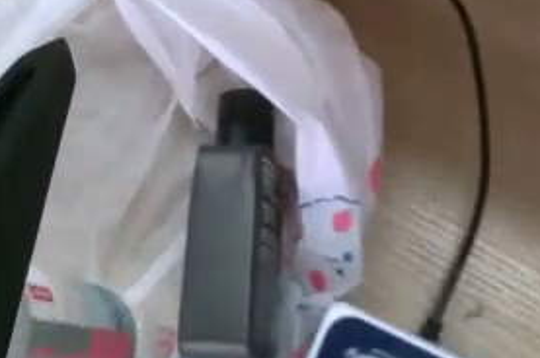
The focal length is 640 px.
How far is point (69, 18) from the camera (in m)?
0.385
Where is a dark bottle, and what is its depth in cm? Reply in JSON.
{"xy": [229, 298], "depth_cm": 28.6}
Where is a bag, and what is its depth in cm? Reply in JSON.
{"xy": [190, 20], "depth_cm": 31.7}
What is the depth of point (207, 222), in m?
0.304
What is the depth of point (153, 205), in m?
0.365
